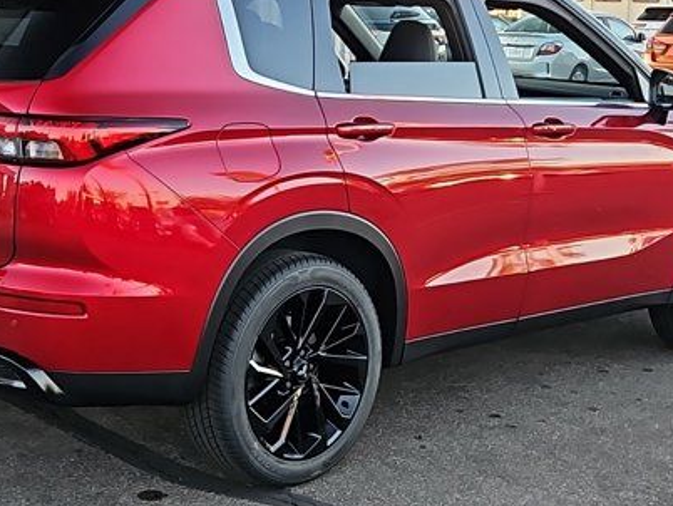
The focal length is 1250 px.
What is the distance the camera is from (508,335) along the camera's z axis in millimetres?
5079

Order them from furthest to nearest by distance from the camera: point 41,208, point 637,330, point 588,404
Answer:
point 637,330 > point 588,404 > point 41,208

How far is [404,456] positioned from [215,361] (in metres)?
0.99

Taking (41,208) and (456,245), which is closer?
(41,208)

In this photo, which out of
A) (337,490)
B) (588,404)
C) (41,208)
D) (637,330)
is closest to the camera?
(41,208)

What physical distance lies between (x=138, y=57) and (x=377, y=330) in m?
1.34

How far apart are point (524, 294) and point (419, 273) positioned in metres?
0.67

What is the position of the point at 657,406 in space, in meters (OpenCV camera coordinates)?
(1.35, 0.65, 5.34)

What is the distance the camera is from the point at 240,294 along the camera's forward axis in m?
4.00

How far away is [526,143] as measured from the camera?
491 cm

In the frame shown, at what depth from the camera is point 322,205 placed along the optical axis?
412 centimetres

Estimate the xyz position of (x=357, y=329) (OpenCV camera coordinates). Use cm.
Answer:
(7, 27, 438)

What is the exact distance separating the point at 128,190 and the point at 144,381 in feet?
2.00

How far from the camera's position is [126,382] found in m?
3.79

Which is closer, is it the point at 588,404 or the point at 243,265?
the point at 243,265

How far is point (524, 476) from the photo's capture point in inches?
176

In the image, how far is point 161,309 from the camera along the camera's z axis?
147 inches

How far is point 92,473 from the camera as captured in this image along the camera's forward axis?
429cm

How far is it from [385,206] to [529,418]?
50.6 inches

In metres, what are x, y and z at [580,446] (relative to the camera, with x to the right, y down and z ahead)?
(0.92, 0.73, 4.80)

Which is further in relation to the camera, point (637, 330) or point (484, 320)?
point (637, 330)

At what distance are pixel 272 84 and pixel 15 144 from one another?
2.96ft

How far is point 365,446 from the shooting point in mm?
4696
